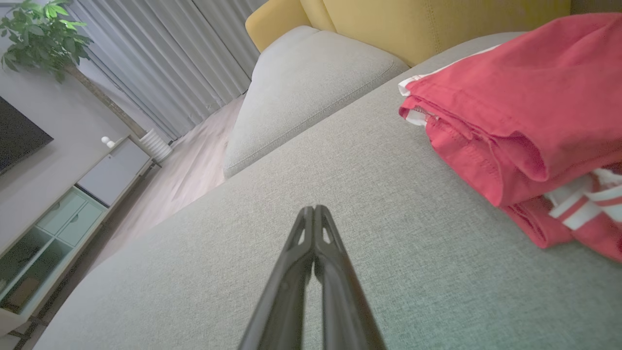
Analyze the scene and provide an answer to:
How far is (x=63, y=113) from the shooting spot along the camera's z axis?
2366 millimetres

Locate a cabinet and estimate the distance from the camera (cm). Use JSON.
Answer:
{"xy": [54, 228], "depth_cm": 164.8}

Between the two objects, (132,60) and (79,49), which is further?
(132,60)

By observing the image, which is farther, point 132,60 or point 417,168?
point 132,60

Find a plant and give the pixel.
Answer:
(39, 34)

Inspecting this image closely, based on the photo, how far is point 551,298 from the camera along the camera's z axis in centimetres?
12.1

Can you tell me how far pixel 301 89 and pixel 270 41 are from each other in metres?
2.24

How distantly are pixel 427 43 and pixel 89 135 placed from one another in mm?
3370

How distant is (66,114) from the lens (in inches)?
94.32

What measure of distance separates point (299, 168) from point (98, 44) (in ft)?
13.78

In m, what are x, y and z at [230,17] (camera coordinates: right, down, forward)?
(-1.016, -2.226, 2.949)

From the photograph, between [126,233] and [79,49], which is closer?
[126,233]

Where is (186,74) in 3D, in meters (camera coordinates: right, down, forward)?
(-1.722, -1.668, 3.264)

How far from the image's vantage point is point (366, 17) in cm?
70.6

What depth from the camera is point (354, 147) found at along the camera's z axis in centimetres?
29.3

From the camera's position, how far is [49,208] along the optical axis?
5.460ft

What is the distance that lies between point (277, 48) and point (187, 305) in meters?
1.92

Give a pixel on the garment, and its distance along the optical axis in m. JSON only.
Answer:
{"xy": [515, 126], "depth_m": 0.129}

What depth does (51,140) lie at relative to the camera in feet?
6.95

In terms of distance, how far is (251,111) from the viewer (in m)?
0.78
